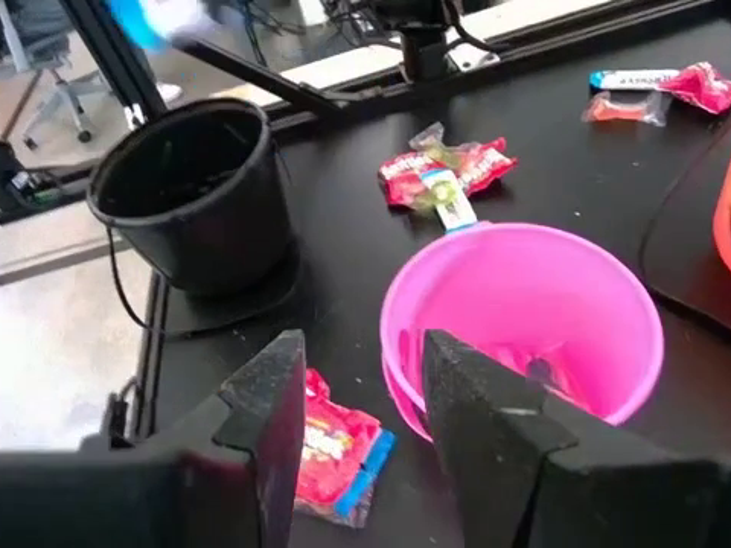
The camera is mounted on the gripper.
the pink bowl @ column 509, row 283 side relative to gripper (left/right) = right
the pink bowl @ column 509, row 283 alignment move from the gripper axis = right: 12.2 cm and down: 7.3 cm
